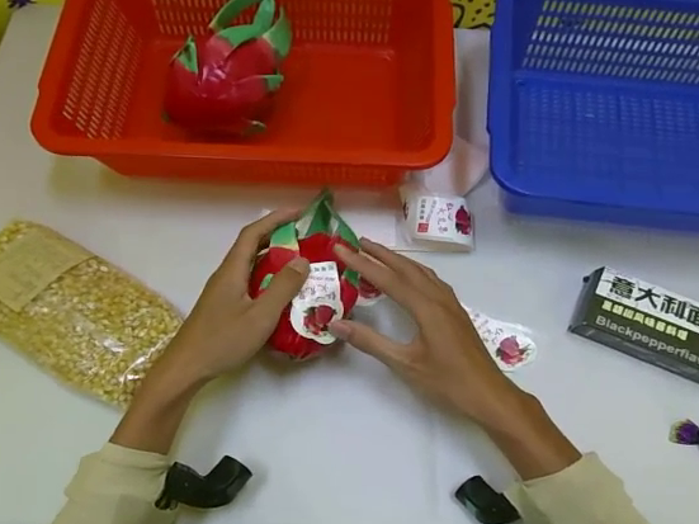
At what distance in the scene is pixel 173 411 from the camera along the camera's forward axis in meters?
0.41

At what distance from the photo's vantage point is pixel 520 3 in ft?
1.83

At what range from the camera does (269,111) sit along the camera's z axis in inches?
23.75

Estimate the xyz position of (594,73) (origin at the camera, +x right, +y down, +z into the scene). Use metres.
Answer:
(0.266, -0.226, 0.654)

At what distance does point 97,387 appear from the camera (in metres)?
0.48

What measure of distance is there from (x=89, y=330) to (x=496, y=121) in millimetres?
394

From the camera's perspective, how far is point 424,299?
44.2 cm

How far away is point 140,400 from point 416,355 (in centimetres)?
19.8

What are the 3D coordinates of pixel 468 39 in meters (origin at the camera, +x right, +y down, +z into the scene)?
(0.132, -0.274, 0.672)

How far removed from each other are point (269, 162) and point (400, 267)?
0.17 meters

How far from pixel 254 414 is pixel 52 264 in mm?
227

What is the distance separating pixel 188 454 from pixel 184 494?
0.07m

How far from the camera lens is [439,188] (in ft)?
1.94

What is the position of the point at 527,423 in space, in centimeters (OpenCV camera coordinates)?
(12.5, 12.6, 41.8)

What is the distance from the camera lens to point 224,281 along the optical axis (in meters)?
0.45

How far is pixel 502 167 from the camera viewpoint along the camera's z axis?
493 millimetres

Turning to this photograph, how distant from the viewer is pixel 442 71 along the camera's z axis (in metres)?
0.53

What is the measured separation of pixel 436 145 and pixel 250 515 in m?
0.36
